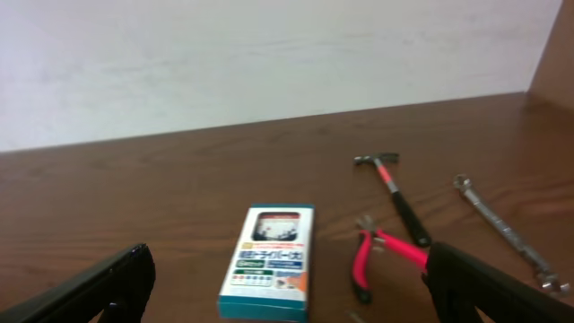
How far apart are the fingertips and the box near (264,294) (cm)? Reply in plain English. The box near (264,294) sits 18 centimeters from the gripper's fingertips.
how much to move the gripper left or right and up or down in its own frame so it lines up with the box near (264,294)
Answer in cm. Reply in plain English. The sideways and vertical offset from the gripper's axis to the box near (264,294) is 2 centimeters to the left and 14 centimeters down.
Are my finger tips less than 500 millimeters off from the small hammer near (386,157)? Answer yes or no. Yes.
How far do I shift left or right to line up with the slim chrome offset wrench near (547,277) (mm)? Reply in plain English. Relative to the jaws, the side-to-side position of the slim chrome offset wrench near (547,277) is 233 millimeters to the right.
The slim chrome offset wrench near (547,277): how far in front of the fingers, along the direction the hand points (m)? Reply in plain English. Looking down the gripper's axis, the fingertips are behind the slim chrome offset wrench near (547,277) by 0.12 meters.
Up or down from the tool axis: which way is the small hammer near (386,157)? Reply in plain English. To aim directly at the small hammer near (386,157), the end effector must shift, in its own frame, down.
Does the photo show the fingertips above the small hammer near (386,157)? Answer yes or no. No.
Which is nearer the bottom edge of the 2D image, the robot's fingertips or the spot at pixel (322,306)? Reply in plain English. The spot at pixel (322,306) is closer to the bottom edge than the robot's fingertips.
